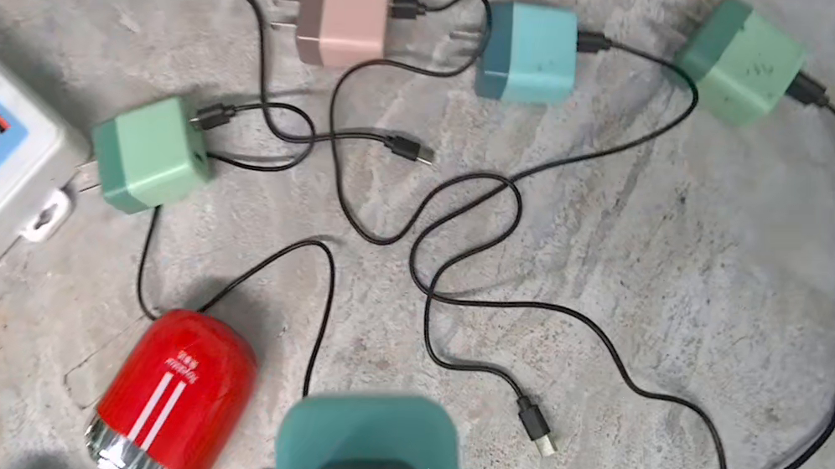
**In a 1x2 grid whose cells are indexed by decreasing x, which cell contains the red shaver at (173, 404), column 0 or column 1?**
column 1

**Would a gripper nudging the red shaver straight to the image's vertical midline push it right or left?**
right

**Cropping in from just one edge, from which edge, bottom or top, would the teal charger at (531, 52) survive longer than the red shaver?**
bottom

